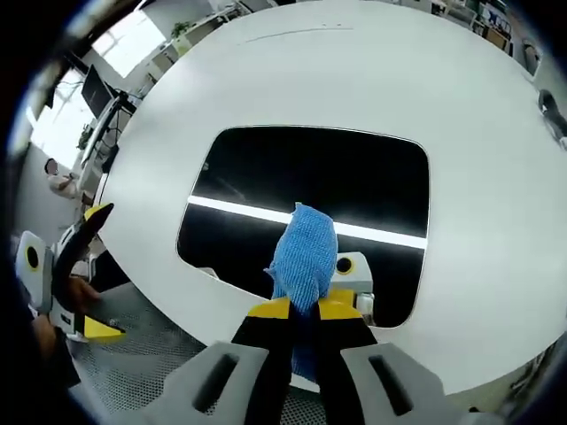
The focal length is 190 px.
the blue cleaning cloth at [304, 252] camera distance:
4.2 in
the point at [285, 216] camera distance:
5.9 in
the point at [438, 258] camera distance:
4.5 in
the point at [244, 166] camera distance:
6.9 in
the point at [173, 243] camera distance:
7.2 in
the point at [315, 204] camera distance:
5.8 in
